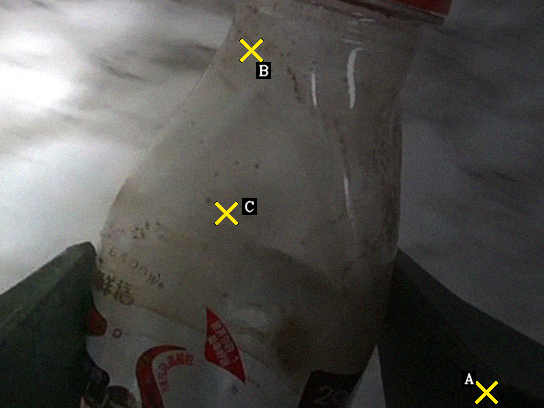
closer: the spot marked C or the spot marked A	The spot marked A
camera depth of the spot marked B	113 millimeters
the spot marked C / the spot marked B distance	30 millimeters
